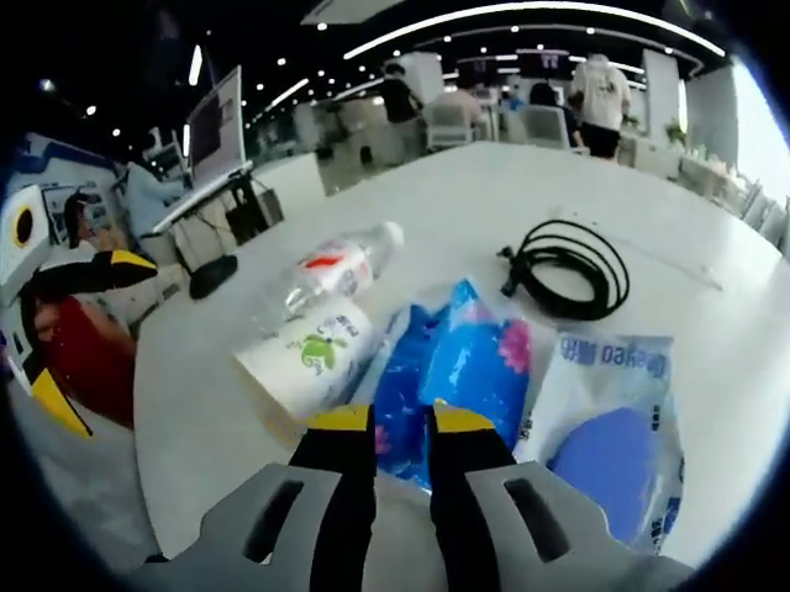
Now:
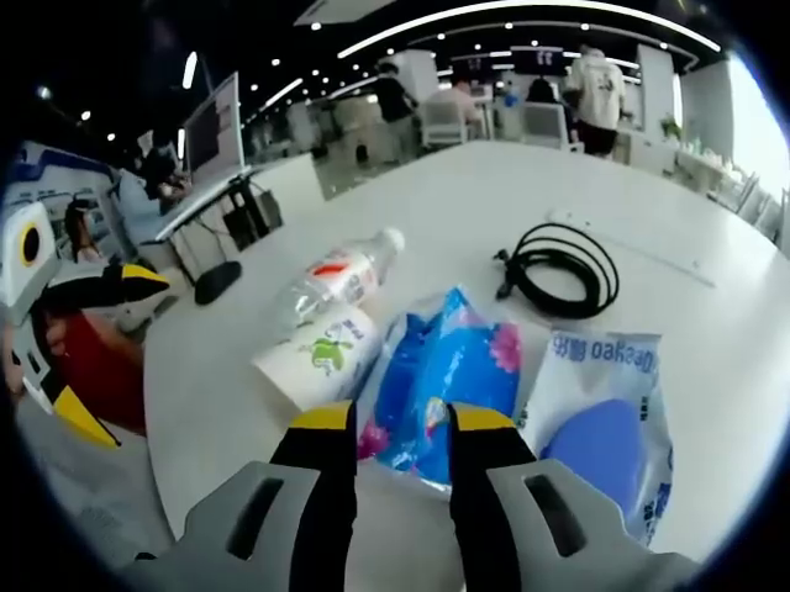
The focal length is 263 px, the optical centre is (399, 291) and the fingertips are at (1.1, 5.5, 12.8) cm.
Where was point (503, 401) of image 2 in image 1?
[511, 404]
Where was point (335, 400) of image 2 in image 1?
[324, 400]
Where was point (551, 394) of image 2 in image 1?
[558, 400]
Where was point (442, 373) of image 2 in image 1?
[447, 371]
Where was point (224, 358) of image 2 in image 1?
[214, 353]
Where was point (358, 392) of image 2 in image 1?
[352, 392]
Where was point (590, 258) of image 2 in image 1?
[599, 257]
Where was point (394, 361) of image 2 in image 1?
[394, 359]
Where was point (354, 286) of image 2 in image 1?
[349, 281]
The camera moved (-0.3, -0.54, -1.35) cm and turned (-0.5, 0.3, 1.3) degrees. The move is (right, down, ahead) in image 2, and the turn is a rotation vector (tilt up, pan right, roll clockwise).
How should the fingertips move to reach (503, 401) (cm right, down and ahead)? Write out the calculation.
Same point in image 1: (511, 404)
Lens distortion: too large to triangulate
Depth by eye ~ 14.3 cm
Right of the camera ~ 6.4 cm
Down from the camera ~ 6.8 cm
From the fingertips = (right, down, depth) - fingertips = (6.4, 6.8, 14.3) - (1.1, 5.5, 12.8) = (5.3, 1.3, 1.5) cm
Between the fingers? no
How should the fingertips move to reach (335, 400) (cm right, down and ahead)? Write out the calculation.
Same point in image 1: (324, 400)
Lens distortion: too large to triangulate
Depth by eye ~ 14.1 cm
Right of the camera ~ -3.8 cm
Down from the camera ~ 6.3 cm
From the fingertips = (right, down, depth) - fingertips = (-3.8, 6.3, 14.1) - (1.1, 5.5, 12.8) = (-4.9, 0.8, 1.3) cm
Between the fingers? maybe
